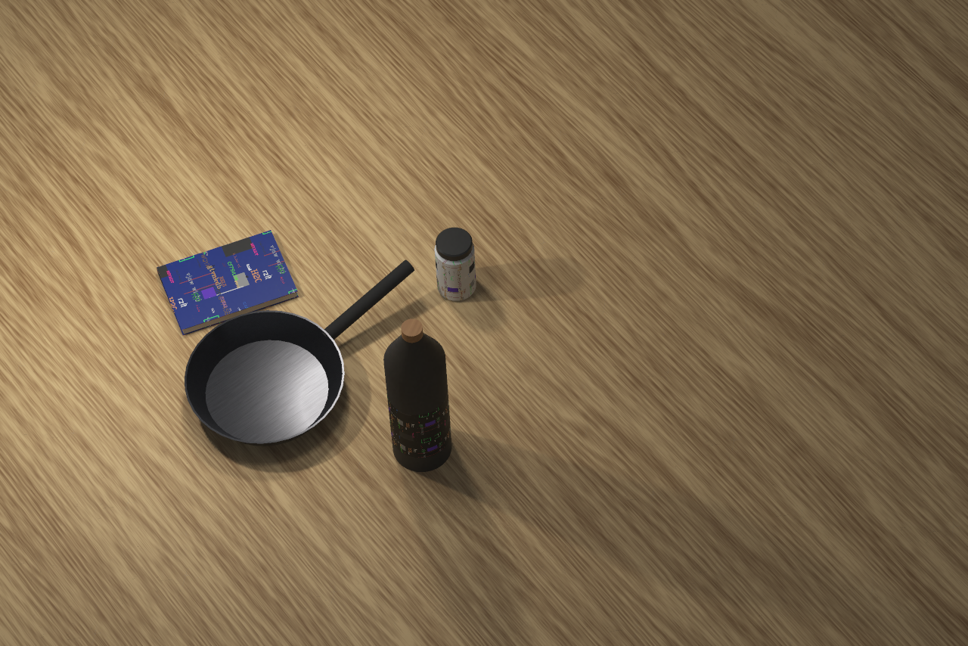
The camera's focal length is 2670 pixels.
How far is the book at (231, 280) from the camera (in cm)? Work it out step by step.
Physical span ≈ 18.7 cm
Edge pixels: (169, 301), (284, 263)
Span in pixels = √((284 − 169)² + (301 − 263)²) = 121 px
Depth = focal length × physical span / span in pixels = 2670 × 18.7 / 121 = 412.6 cm
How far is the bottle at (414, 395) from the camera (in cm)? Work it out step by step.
Physical span ≈ 8.7 cm
Edge pixels: (387, 398), (448, 392)
Span in pixels = √((448 − 387)² + (398 − 392)²) = 61 px
Depth = focal length × physical span / span in pixels = 2670 × 8.7 / 61 = 380.8 cm
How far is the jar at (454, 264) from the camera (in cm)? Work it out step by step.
Physical span ≈ 5.8 cm
Edge pixels: (436, 265), (474, 263)
Span in pixels = √((474 − 436)² + (265 − 263)²) = 38 px
Depth = focal length × physical span / span in pixels = 2670 × 5.8 / 38 = 407.5 cm
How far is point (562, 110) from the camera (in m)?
4.327
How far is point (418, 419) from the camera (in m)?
3.823
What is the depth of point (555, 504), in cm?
390.3
